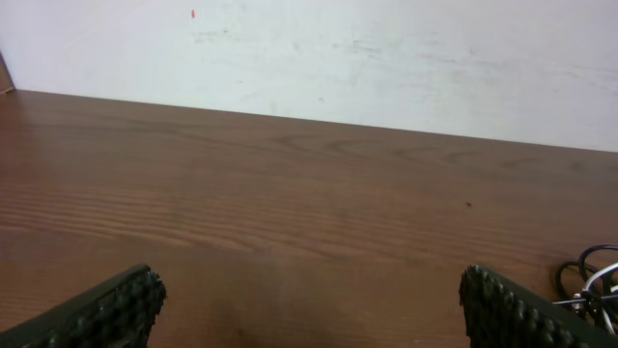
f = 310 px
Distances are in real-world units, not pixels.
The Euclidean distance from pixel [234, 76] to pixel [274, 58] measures 8.3 cm.
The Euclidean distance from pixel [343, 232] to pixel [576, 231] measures 30.8 cm.
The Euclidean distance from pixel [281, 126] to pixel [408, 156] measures 23.5 cm.
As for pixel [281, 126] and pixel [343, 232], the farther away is pixel [281, 126].
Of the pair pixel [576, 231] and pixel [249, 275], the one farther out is pixel [576, 231].
